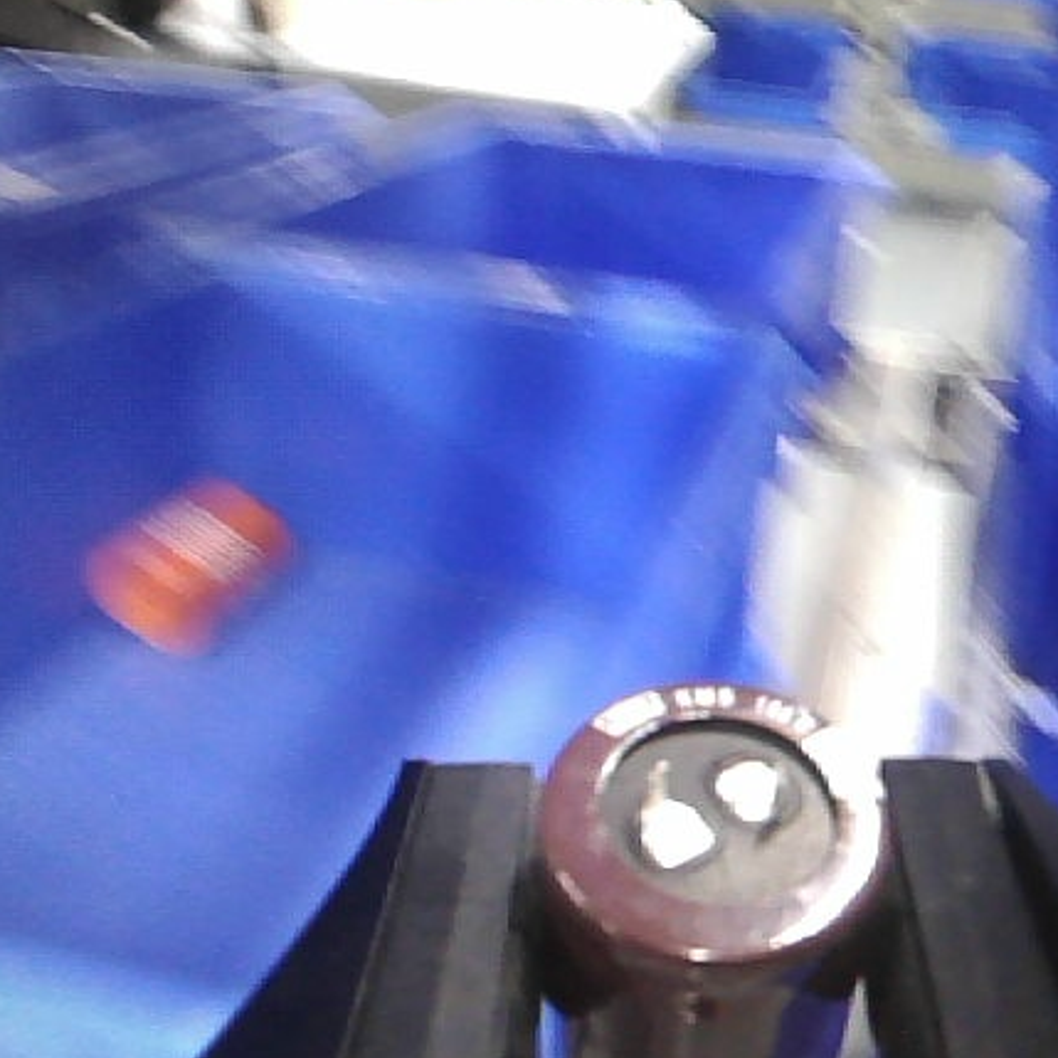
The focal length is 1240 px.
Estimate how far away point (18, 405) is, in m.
0.519
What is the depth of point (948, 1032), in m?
0.083
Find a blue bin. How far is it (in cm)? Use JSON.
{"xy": [287, 704], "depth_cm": 55.6}
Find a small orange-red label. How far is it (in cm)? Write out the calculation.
Position in the image: (188, 563)
Endpoints: (144, 516), (235, 607)
Size in the image = √((235 - 144)² + (607 - 516)²) = 129 px
Real size ≈ 6.1 cm
Distance = focal length · real size / size in the image = 1240 · 6.1 / 129 = 58.6 cm
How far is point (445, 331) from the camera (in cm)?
60.9
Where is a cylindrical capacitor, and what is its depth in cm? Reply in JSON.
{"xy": [709, 832], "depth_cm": 10.0}
